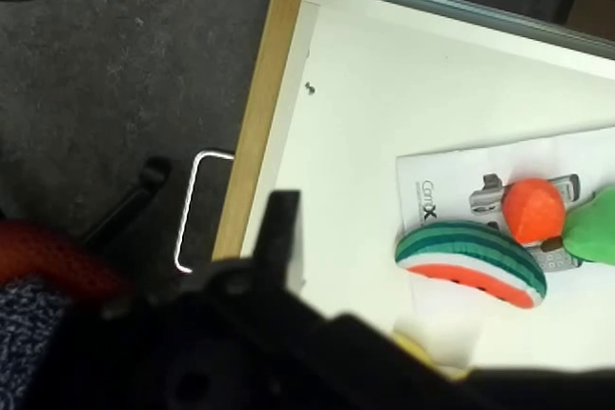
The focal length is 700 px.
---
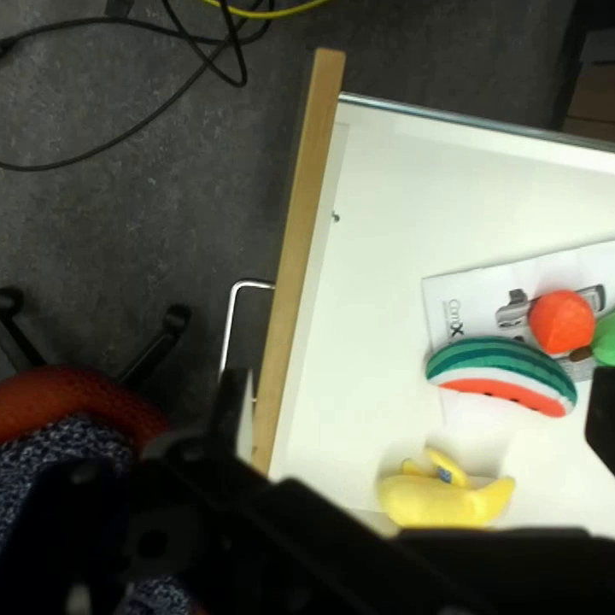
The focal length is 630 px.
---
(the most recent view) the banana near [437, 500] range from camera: 22.6 inches
